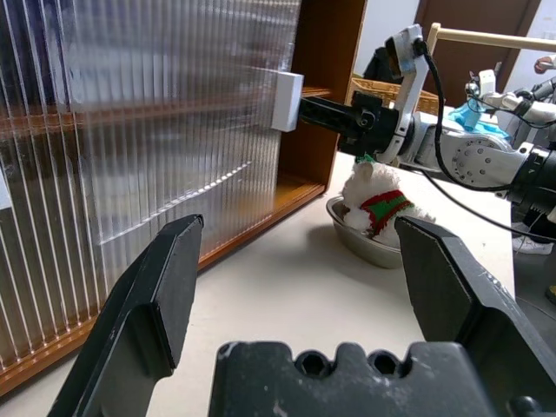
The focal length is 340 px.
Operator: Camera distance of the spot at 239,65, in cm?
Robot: Approximately 29.2 cm
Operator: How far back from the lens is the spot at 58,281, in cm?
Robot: Approximately 21.5 cm
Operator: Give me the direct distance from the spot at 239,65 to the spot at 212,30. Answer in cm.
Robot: Approximately 4.2 cm
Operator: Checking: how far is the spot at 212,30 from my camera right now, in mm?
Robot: Approximately 255 mm
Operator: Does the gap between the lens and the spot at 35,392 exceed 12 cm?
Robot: Yes
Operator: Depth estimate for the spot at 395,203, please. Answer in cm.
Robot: Approximately 40.8 cm
